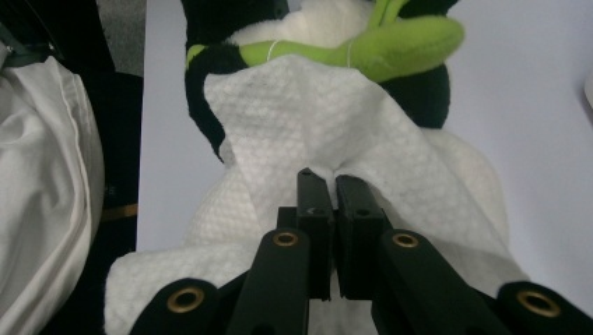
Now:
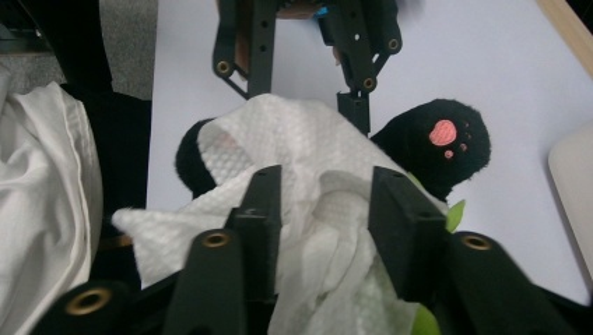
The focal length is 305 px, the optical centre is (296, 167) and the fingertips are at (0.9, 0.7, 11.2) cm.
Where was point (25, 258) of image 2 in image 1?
[22, 219]
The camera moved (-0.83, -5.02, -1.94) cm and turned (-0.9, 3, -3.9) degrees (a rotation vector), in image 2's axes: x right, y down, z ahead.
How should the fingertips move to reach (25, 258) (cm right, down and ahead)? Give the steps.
In image 1: (22, 219)
Lens distortion: small
Without the rotation = (22, 219) rotated by (0.9, -3, 3.9) degrees = (-11, 196)
Parallax in y = 196 - 258 = -62 px
Pixels from centre = 196 - 167 = 29 px
Depth = (focal length · move down - pixels from centre · move ahead) / parallax = (305 · (-5.02) - 29 · (-1.94)) / (-62) = (-1531.1 - (-56.26)) / (-62) = -1474.84 / (-62) = 23.8 cm
Right of the camera ≈ -21.3 cm
Down from the camera ≈ 7.2 cm
From the fingertips = (right, down, depth) - fingertips = (-21.3, 7.2, 23.8) - (0.9, 0.7, 11.2) = (-22.2, 6.5, 12.6) cm
Between the fingers? no
